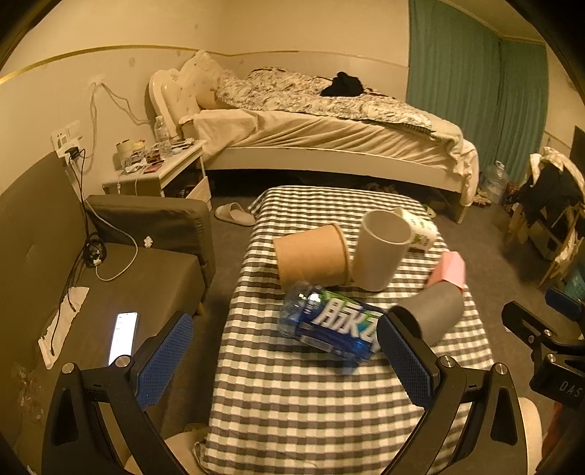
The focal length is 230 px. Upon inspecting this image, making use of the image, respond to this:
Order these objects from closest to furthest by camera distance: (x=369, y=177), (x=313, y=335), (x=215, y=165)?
1. (x=313, y=335)
2. (x=215, y=165)
3. (x=369, y=177)

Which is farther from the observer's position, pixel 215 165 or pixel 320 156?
pixel 215 165

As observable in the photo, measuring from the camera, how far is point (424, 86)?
1.761 meters

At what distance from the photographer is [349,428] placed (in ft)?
0.574

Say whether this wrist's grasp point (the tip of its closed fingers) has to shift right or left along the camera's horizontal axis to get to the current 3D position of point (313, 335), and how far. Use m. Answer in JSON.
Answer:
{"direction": "right", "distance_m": 0.030}

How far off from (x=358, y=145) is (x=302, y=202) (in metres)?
0.882

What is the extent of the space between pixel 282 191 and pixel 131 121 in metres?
1.072

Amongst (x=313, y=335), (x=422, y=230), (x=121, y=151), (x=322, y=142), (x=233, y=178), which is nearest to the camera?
(x=313, y=335)

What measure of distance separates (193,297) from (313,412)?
0.584 m

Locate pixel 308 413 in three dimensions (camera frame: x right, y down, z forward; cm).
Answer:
(2.6, 17.2, 19.1)

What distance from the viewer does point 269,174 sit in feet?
5.294

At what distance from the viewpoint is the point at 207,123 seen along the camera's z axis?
1116mm

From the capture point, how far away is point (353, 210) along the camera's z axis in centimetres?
46.4

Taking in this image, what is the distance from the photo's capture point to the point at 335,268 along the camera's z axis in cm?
26.8

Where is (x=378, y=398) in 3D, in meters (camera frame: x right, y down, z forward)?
(0.107, 0.168, 0.198)

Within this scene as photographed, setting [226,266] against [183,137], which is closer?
[226,266]

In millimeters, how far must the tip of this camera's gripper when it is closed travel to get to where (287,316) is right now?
100

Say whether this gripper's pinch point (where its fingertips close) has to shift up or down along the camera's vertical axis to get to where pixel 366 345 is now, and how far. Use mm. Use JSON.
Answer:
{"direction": "down", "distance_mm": 59}

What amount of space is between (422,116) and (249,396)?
4.820 feet

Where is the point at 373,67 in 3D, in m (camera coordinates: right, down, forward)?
(1.014, -2.062, 1.756)

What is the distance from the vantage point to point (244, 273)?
1.105ft

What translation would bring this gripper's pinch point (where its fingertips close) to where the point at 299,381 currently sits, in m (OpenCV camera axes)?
(0.017, 0.111, 0.089)

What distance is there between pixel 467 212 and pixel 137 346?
224.5 centimetres

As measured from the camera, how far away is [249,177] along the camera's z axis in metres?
1.586

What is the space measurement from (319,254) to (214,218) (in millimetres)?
1150

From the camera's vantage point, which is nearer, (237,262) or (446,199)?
(237,262)

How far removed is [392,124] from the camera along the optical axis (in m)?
1.002
